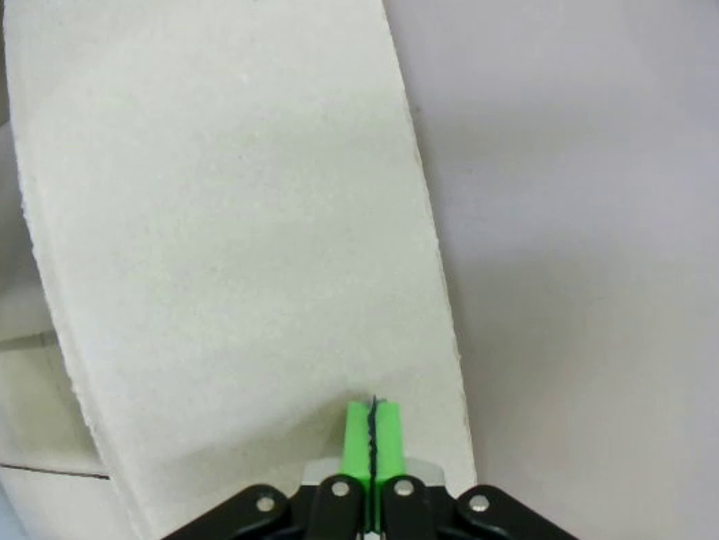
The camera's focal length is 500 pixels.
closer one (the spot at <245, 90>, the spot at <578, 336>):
The spot at <245, 90>.
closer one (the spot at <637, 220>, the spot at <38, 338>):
The spot at <637, 220>.
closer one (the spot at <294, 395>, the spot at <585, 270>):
The spot at <294, 395>.
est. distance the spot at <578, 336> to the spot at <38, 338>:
11.1 inches.
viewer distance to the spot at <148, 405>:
4.8 inches.
